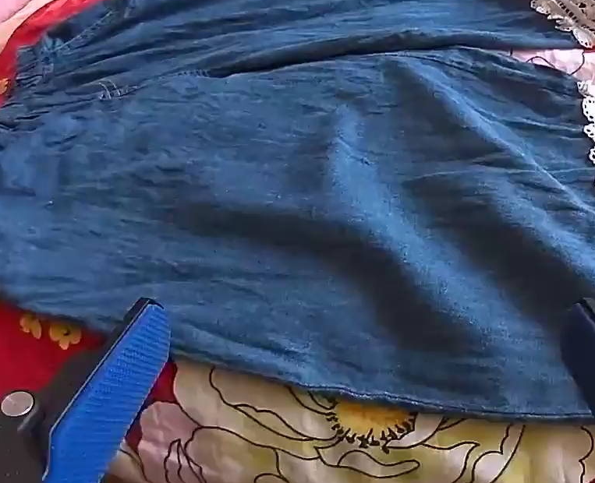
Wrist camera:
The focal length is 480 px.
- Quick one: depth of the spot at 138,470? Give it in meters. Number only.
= 0.205
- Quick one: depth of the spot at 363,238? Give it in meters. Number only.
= 0.205
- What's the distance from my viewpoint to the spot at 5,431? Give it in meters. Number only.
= 0.067
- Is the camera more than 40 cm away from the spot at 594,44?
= no
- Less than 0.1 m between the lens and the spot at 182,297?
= no
